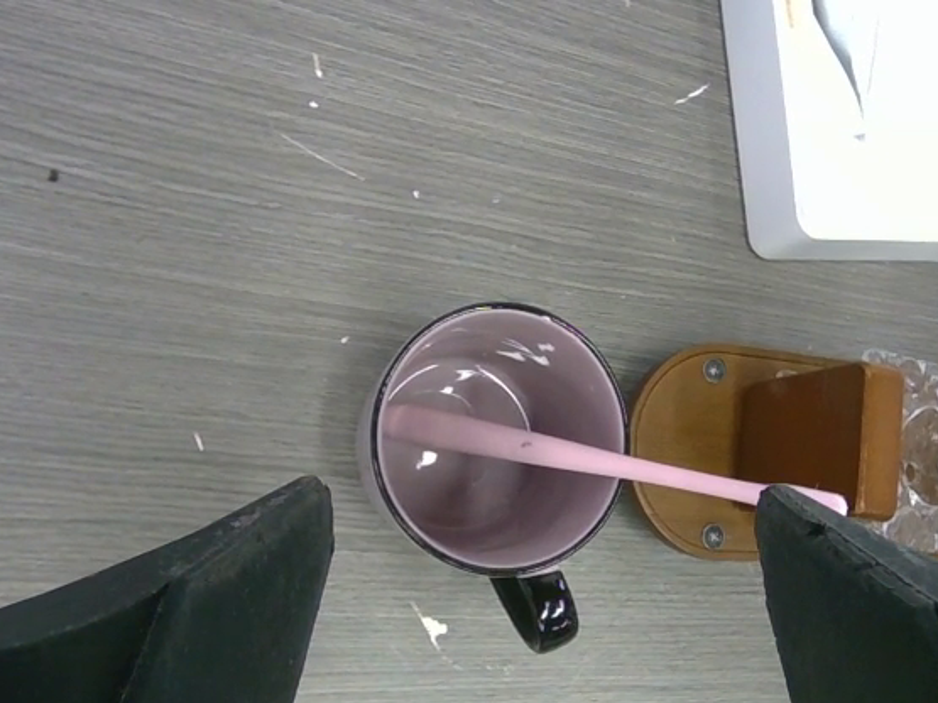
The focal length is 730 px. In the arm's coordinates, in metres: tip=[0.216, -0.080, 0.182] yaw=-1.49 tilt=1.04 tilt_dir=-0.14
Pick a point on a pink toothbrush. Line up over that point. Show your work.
Pink toothbrush: at (436, 430)
Going straight down, the gripper lands at: (414, 498)
Gap right in the picture ~ 0.005 m
Gap up in the picture ~ 0.026 m
Picture right, in the arm's axes = (cos(yaw), sin(yaw)) = (cos(-1.49), sin(-1.49)) = (0.081, -0.997)
Picture up, in the arm's axes = (-sin(yaw), cos(yaw)) = (0.997, 0.081)
Move = gap right * picture right + gap up * picture up = 0.005 * (0.081, -0.997) + 0.026 * (0.997, 0.081) = (0.026, -0.003) m
Goal = tip + move = (0.216, -0.080) + (0.026, -0.003) = (0.242, -0.083) m
Length of the move = sqrt(0.026**2 + (-0.003)**2) = 0.026 m
Lined up to begin with (within 0.02 m)? 0.026 >= 0.02, so no
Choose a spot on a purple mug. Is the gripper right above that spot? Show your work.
Purple mug: at (497, 364)
Going straight down, the gripper lands at: (414, 498)
Gap right in the picture ~ 0.026 m
Gap up in the picture ~ 0.051 m
Picture right, in the arm's axes = (cos(yaw), sin(yaw)) = (cos(-1.49), sin(-1.49)) = (0.081, -0.997)
Picture up, in the arm's axes = (-sin(yaw), cos(yaw)) = (0.997, 0.081)
Move = gap right * picture right + gap up * picture up = 0.026 * (0.081, -0.997) + 0.051 * (0.997, 0.081) = (0.053, -0.022) m
Goal = tip + move = (0.216, -0.080) + (0.053, -0.022) = (0.269, -0.102) m
Length of the move = sqrt(0.053**2 + (-0.022)**2) = 0.057 m
Lined up (within 0.02 m)? 0.057 >= 0.02, so no
